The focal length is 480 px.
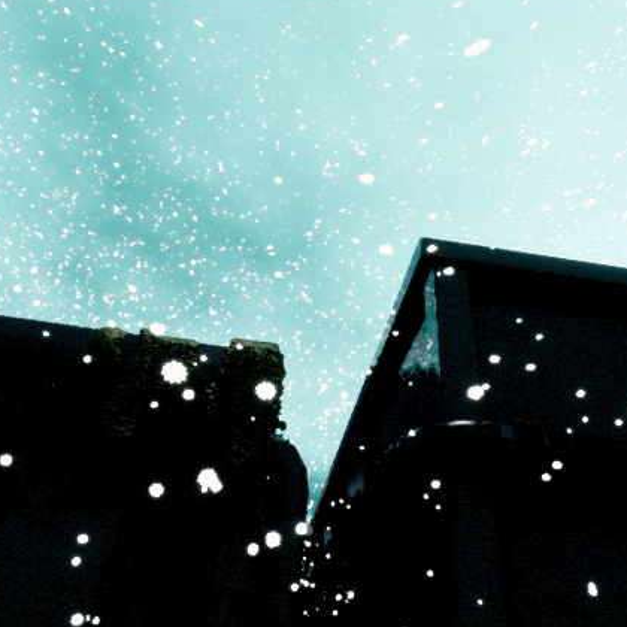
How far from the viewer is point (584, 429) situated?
479 inches

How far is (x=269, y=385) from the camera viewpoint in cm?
315

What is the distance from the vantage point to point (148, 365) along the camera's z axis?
11.2 meters

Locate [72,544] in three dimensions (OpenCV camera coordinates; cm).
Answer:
(-469, 450, 885)

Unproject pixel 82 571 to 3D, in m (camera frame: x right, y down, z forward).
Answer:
(-4.38, 4.90, 8.58)

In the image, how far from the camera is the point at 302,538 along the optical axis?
10561mm

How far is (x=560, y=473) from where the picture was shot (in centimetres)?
1021

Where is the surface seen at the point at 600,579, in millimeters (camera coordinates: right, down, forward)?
(6259, 5817, 9789)

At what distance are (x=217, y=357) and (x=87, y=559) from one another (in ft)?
16.6

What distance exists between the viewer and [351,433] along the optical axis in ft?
78.9

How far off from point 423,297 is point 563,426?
19.0 ft

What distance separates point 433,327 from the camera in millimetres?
13540

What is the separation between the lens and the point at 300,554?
10.3m

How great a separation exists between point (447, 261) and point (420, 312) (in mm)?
2423

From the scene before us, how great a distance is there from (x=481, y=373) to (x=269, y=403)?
597 cm

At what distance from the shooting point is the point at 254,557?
882 centimetres
